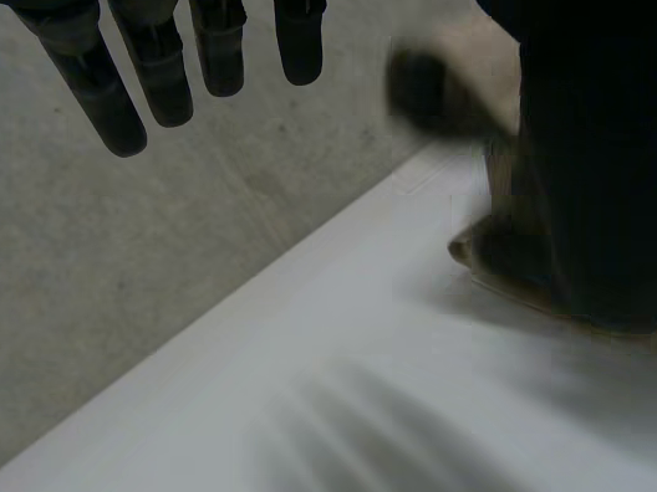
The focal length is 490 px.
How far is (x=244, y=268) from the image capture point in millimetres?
700

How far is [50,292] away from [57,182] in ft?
0.46

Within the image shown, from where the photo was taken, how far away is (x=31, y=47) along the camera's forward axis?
57.6 centimetres

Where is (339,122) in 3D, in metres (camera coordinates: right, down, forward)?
(0.015, -0.186, 0.742)

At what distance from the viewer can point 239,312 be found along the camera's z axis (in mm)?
635

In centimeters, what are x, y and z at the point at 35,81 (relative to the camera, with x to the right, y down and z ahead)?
(-35.4, -20.0, 58.0)

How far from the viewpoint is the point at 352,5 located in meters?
0.74

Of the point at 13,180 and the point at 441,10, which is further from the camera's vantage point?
the point at 441,10

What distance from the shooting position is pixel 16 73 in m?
0.57

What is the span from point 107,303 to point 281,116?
35.3 centimetres

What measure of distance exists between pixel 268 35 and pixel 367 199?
0.27 m

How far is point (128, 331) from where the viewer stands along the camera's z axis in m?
0.64

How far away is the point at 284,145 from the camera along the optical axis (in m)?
0.71

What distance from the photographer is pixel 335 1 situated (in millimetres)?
726

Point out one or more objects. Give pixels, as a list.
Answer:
- shorts (489, 50)

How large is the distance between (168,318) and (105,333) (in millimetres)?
83
